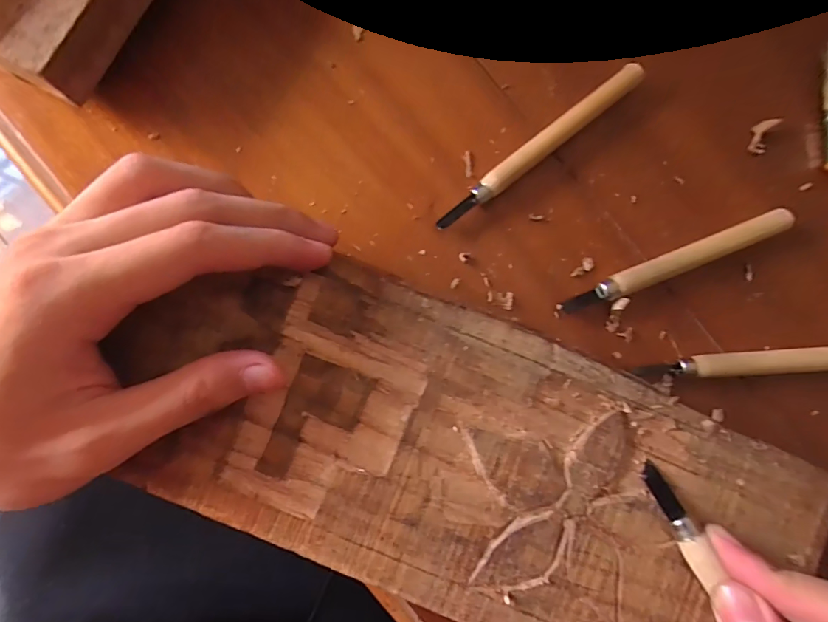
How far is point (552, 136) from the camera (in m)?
0.209
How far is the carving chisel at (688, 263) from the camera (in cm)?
21.8
